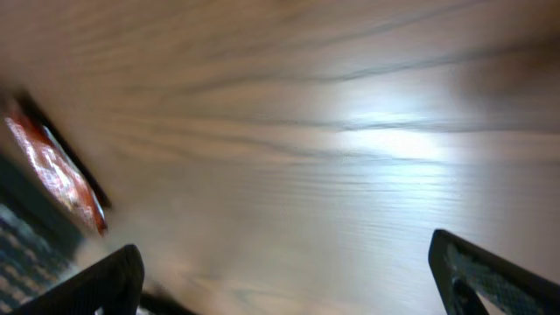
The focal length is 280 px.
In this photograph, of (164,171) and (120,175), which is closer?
(164,171)

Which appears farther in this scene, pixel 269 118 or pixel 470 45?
pixel 269 118

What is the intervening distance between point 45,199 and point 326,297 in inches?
19.55

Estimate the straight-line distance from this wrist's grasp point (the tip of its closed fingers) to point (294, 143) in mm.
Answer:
75

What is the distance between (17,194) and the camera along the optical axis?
1.465 feet

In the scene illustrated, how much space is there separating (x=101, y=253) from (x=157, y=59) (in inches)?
21.40

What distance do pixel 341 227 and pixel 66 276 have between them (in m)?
0.561

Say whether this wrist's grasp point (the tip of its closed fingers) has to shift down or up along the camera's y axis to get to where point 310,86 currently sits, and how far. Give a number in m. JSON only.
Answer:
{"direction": "up", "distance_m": 0.067}

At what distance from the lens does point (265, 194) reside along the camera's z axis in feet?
0.639

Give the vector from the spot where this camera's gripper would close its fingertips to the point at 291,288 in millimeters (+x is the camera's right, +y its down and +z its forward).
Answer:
(14, 89, 172)

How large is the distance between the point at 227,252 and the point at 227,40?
211 millimetres

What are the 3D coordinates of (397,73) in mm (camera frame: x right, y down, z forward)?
(47, -33, 110)

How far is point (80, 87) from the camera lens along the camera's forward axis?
0.219 metres

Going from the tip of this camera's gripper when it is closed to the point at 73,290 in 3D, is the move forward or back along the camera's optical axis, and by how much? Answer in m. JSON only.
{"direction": "back", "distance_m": 0.029}

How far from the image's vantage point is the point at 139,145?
0.231 metres

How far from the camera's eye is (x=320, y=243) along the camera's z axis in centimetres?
20.3

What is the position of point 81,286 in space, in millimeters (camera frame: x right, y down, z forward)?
(-47, 32, 68)

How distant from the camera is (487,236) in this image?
0.451ft

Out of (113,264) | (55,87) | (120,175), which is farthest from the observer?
(120,175)

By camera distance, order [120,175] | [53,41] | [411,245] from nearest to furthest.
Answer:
[411,245] < [53,41] < [120,175]

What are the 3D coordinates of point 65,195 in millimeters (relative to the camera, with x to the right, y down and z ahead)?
(-240, 44, 318)

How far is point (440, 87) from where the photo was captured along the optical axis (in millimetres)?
107

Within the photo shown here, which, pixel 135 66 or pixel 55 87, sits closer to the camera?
pixel 135 66

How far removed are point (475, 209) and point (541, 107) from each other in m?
0.055

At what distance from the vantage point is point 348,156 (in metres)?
0.145

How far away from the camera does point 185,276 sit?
399 millimetres

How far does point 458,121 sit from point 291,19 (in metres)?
0.078
